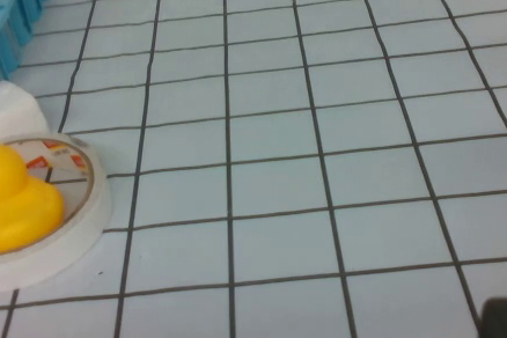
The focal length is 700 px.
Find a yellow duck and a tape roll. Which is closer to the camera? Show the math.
Yellow duck: at (13, 208), depth ≈ 29.7 cm
Tape roll: at (72, 162), depth ≈ 33.7 cm
Compare the depths: 29.7 < 33.7
Closer to the camera: yellow duck
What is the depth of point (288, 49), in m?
0.409
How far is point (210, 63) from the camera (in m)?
0.404
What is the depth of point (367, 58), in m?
0.395
